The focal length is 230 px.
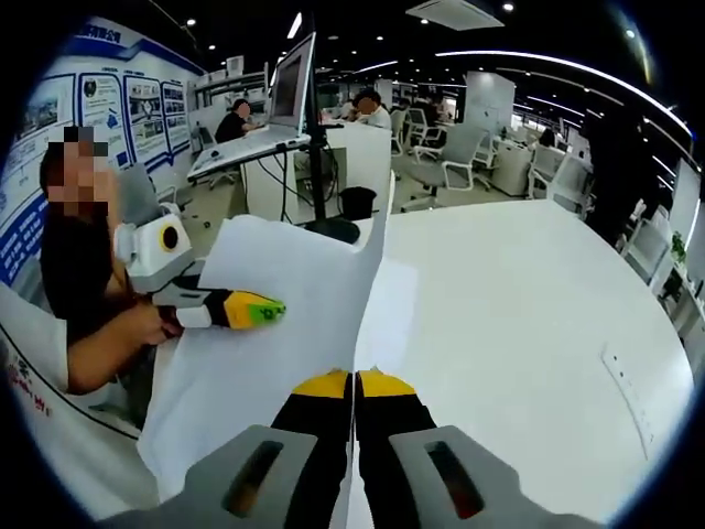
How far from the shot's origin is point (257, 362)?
192 millimetres

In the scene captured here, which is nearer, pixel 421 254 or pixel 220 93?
pixel 421 254

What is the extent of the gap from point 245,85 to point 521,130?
241.61 inches

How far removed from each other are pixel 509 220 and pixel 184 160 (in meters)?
3.900

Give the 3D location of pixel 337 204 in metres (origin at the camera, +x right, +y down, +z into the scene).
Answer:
(-0.129, -0.531, 1.910)

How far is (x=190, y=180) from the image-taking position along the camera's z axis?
344 mm

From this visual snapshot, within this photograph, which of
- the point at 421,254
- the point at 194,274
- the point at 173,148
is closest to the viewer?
the point at 194,274

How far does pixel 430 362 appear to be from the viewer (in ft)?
0.702

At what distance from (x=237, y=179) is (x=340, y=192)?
88.25 inches

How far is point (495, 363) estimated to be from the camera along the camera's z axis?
20.4 cm

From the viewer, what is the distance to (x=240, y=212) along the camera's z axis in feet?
7.120

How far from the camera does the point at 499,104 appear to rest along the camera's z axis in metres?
3.839

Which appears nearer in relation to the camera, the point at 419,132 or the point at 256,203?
the point at 256,203

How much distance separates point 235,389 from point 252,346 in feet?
0.159

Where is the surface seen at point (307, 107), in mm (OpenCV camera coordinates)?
(-123, -438, 517)

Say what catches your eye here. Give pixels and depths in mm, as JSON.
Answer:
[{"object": "white table", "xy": [518, 320], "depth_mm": 245}, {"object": "dark bin", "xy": [356, 202], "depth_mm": 1774}, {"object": "monitor", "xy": [292, 83], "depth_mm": 403}, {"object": "edge-on papers", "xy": [275, 364], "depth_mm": 190}]

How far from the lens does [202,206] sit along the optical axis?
2.365 m

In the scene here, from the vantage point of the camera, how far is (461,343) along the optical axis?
22.9 cm
